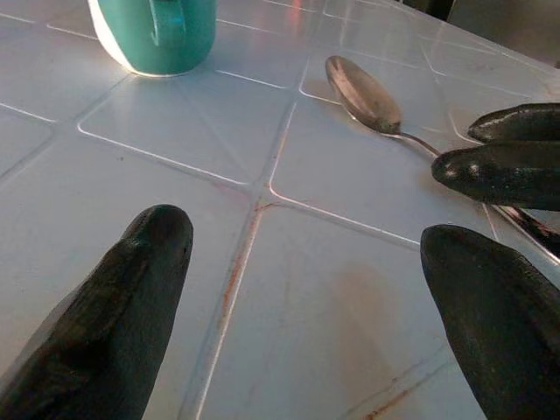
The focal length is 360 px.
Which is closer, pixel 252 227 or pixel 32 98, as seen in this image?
pixel 252 227

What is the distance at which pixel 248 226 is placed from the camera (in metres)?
0.147

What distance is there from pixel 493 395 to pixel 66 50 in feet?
1.000

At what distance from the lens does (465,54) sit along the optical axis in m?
0.359

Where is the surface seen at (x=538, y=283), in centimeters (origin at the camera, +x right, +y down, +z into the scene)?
(4.8, 1.4, 6.6)

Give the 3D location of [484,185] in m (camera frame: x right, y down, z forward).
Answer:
(0.092, -0.010, 0.162)

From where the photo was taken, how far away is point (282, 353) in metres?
0.111

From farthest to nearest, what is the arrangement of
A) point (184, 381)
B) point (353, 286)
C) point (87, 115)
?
point (87, 115)
point (353, 286)
point (184, 381)

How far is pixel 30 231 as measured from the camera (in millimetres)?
132

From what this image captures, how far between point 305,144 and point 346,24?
0.254 m

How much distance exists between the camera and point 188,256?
0.099 meters

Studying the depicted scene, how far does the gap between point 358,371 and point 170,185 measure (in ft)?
0.357

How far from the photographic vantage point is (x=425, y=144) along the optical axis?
20.7 centimetres

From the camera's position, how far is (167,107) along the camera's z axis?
0.209 meters

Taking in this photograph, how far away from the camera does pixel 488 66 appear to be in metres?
0.340

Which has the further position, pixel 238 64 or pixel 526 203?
pixel 238 64

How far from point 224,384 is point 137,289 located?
52 mm

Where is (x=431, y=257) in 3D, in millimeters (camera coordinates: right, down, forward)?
(39, 13, 93)

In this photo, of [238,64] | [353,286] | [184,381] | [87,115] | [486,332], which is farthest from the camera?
[238,64]

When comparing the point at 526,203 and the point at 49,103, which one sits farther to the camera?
the point at 49,103

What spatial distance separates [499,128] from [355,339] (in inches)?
6.62

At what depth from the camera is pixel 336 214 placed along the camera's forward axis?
0.159 m

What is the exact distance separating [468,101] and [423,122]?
0.064 m
